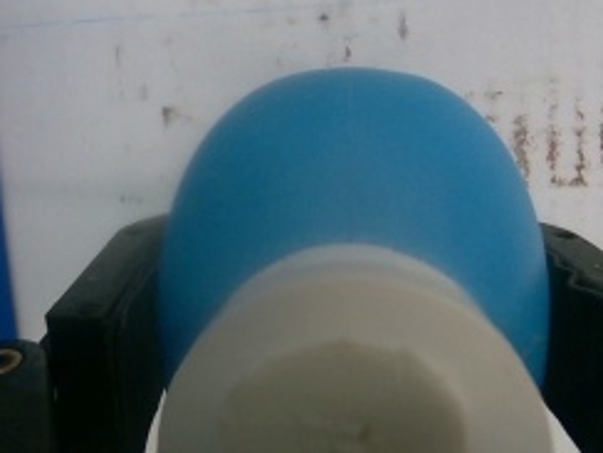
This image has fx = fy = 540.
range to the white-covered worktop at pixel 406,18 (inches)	8.4
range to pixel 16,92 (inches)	9.0
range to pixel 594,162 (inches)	8.6
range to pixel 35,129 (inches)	9.1
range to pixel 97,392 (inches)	2.8
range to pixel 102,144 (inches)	9.1
